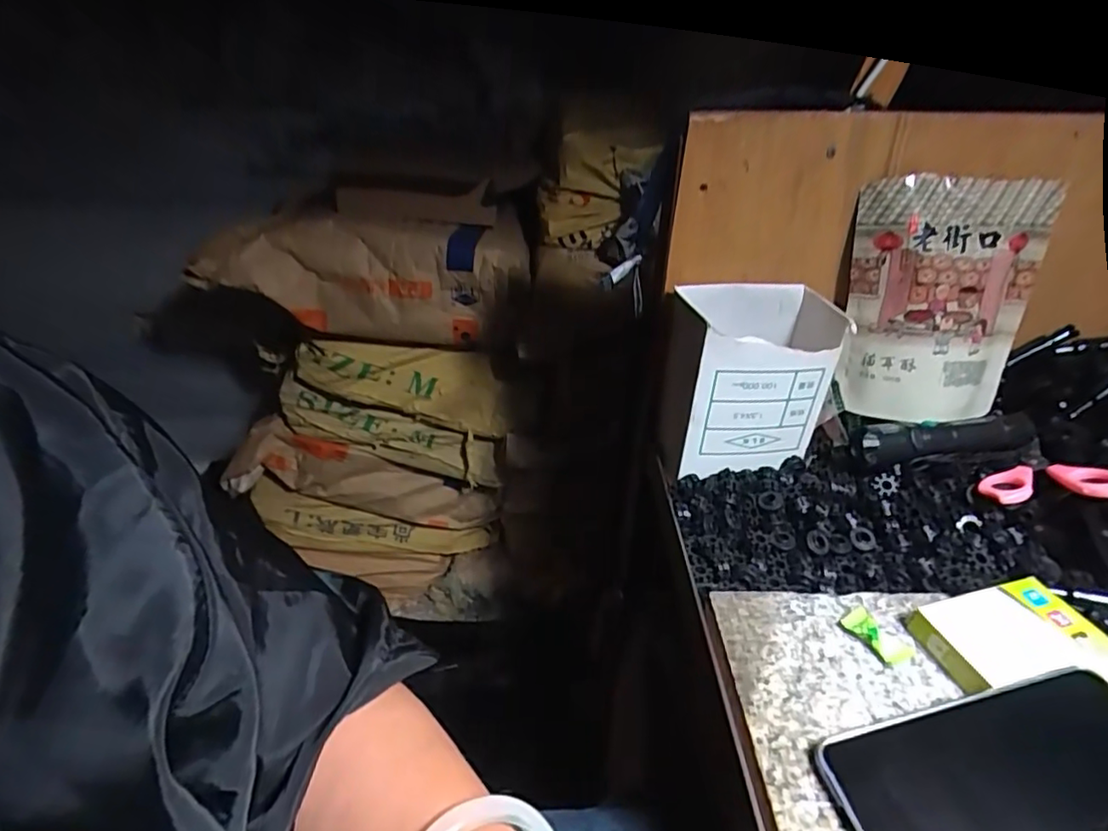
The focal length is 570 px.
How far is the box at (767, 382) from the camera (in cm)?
49.3
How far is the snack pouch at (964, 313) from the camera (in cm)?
46.3
